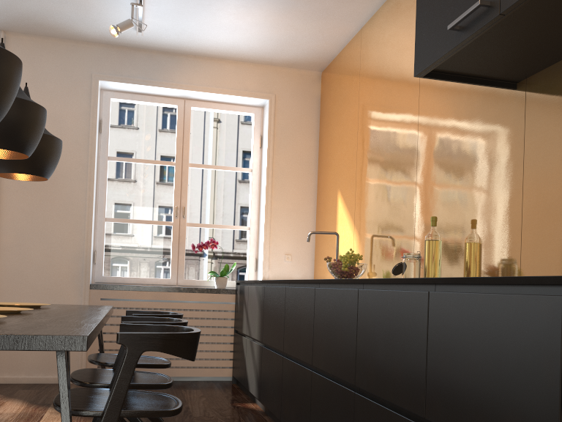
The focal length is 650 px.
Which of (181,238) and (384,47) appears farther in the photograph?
(181,238)

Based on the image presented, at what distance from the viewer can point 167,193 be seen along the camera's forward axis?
184ft

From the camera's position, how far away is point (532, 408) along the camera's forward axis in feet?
4.45

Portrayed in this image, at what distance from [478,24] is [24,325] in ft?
6.06

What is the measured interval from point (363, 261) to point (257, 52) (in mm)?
2100

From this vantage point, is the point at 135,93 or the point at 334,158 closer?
the point at 334,158

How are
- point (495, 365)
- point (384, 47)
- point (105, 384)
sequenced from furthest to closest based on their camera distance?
point (384, 47) → point (105, 384) → point (495, 365)

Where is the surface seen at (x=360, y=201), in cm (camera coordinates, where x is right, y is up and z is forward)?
(57, 7, 468)

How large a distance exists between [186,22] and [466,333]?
395 cm

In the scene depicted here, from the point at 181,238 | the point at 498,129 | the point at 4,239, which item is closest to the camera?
the point at 498,129

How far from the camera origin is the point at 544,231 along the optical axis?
2515 millimetres

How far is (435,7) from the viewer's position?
257 centimetres

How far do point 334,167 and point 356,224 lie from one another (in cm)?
78

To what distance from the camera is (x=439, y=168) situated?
3476 mm

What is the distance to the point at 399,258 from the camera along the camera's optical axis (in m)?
3.90

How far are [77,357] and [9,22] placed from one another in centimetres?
266

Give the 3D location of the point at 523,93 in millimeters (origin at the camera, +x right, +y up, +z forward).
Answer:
(1025, 494, 2754)

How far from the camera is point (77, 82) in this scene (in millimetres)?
5497

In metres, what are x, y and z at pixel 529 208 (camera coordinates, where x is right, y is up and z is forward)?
(1.02, 0.01, 2.63)

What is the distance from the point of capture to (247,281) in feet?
16.4

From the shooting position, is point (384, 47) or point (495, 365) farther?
point (384, 47)

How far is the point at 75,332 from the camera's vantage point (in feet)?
6.54

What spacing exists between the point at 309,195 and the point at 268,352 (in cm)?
207
